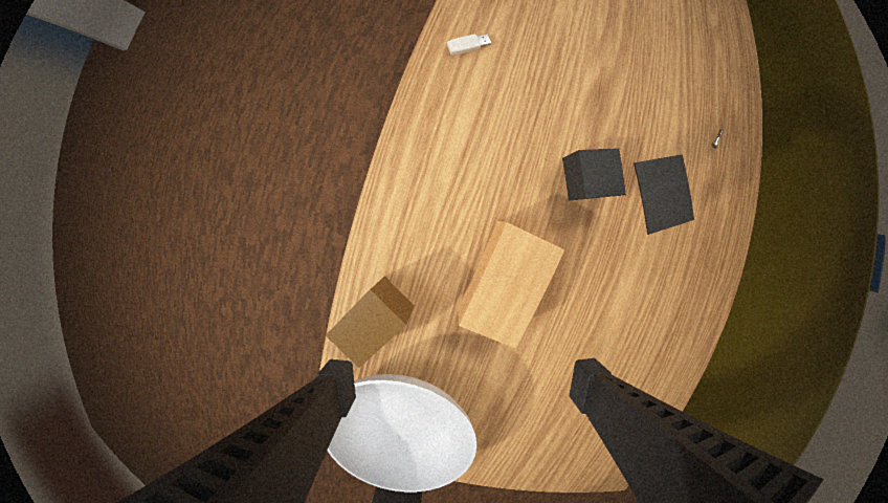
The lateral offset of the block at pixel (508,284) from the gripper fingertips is 0.04 meters to the right.
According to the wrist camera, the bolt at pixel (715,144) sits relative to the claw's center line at 0.18 meters up.
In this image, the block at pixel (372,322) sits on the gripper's left.
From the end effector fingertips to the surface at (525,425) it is 0.25 meters.
